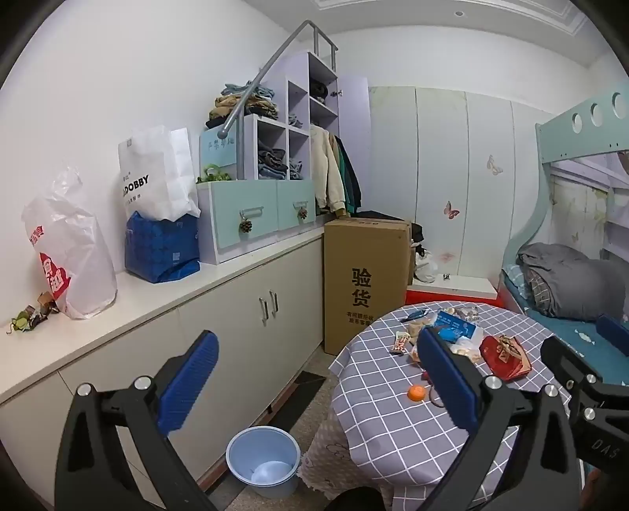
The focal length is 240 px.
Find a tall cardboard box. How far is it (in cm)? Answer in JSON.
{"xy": [365, 254], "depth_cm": 122.0}
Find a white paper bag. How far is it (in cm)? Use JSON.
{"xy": [156, 158], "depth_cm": 58.0}
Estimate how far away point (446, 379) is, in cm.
7.4
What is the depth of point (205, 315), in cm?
64.6
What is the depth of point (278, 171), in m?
1.069
